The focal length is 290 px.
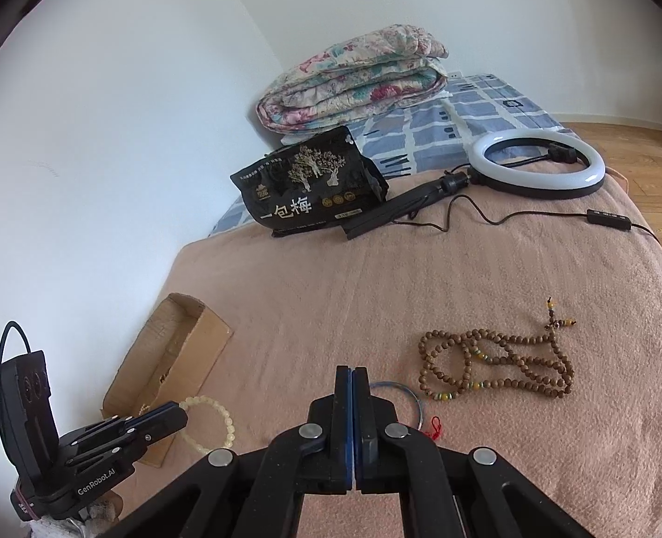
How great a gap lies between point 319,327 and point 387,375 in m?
0.111

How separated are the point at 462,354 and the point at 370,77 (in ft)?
3.267

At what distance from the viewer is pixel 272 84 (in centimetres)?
93.8

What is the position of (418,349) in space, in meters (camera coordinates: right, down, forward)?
(0.084, 0.077, 0.259)

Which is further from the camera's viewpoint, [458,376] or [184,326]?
[184,326]

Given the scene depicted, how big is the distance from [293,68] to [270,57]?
1.641 ft

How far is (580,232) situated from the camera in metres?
0.253

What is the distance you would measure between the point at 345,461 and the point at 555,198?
422 millimetres

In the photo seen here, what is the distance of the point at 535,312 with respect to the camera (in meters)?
0.224

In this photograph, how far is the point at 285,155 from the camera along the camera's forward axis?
41.8 centimetres

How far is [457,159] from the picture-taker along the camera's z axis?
19.64 inches

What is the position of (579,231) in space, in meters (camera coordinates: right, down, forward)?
(0.306, -0.057, 0.254)

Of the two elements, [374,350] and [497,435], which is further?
[374,350]

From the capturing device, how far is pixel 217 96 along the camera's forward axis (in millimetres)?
894

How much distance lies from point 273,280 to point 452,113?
2.317 ft

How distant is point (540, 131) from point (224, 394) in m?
0.731

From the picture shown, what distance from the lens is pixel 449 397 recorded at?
21.0cm

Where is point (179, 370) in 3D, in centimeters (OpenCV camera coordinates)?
(-20.4, 12.9, 32.5)

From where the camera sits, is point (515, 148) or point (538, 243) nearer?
point (538, 243)

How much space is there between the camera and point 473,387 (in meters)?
0.201

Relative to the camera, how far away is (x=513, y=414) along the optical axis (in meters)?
0.173

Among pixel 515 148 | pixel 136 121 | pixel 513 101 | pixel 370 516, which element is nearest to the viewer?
pixel 370 516

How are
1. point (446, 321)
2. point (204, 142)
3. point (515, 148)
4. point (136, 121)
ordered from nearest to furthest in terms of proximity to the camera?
point (446, 321)
point (515, 148)
point (136, 121)
point (204, 142)
